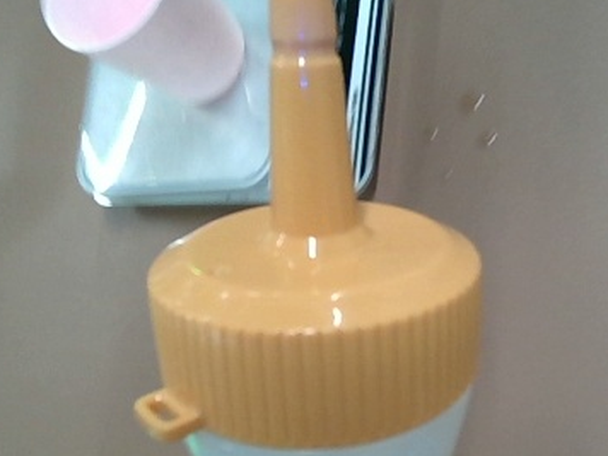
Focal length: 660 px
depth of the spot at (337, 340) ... 8.2 cm
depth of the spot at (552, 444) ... 30.7 cm
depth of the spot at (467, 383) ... 9.6 cm
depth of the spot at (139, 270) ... 45.8 cm
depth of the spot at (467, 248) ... 10.2 cm
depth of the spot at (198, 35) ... 36.9 cm
